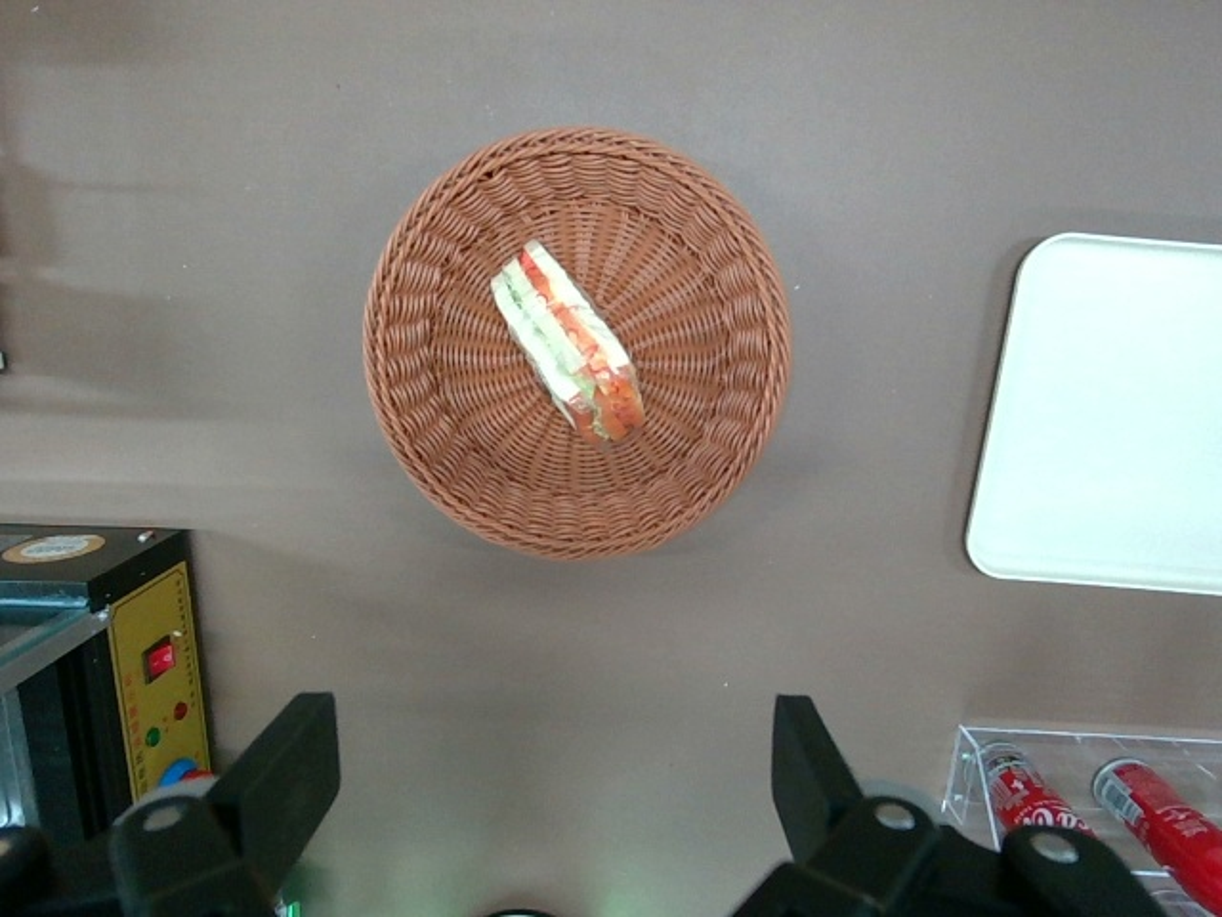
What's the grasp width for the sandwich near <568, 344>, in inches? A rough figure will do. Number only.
2
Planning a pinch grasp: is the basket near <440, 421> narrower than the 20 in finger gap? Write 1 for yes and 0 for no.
1
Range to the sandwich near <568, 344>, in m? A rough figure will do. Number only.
0.45
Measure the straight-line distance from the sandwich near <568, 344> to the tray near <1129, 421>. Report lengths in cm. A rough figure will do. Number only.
44
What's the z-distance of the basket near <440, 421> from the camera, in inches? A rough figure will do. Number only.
22
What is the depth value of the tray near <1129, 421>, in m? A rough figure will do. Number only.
0.56
